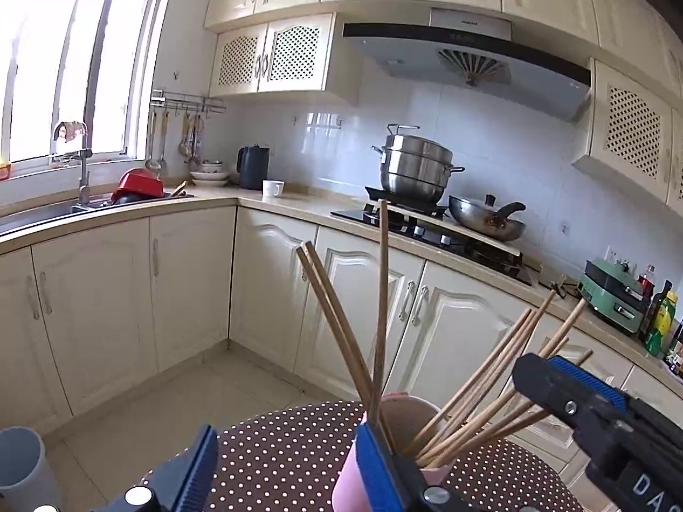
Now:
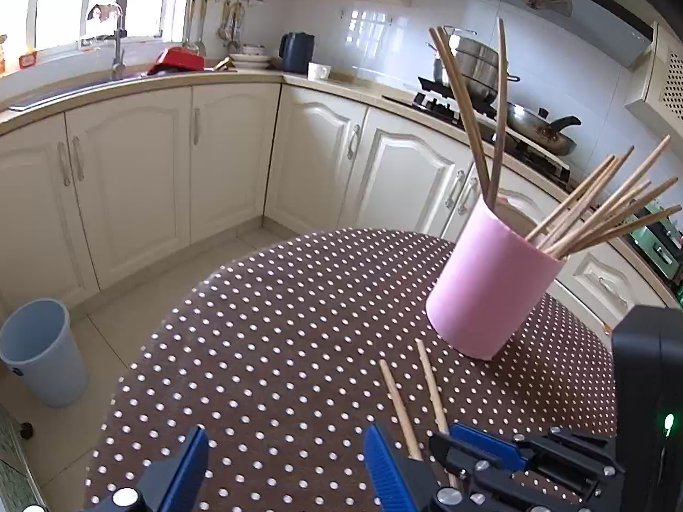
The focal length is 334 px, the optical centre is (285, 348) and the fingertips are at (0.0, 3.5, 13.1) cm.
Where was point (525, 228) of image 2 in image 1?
[419, 421]
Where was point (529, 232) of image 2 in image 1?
[419, 430]
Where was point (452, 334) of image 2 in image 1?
out of view
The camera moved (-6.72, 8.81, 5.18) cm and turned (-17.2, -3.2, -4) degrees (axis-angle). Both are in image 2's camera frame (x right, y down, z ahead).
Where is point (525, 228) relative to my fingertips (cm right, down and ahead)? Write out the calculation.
Match in image 1: (419, 421)
Lens distortion: too large to triangulate
Depth ≈ 20.7 cm
Right of the camera ≈ 19.6 cm
Down from the camera ≈ -9.8 cm
Offset = (right, down, depth) - fingertips = (19.6, -9.8, 20.7) - (0.0, 3.5, 13.1) = (19.6, -13.3, 7.6) cm
Between the fingers? no
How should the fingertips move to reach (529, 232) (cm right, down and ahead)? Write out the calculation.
Match in image 1: (419, 430)
Lens distortion: too large to triangulate
Depth ≈ 20.6 cm
Right of the camera ≈ 19.9 cm
Down from the camera ≈ -9.6 cm
Offset = (right, down, depth) - fingertips = (19.9, -9.6, 20.6) - (0.0, 3.5, 13.1) = (19.9, -13.1, 7.5) cm
Between the fingers? no
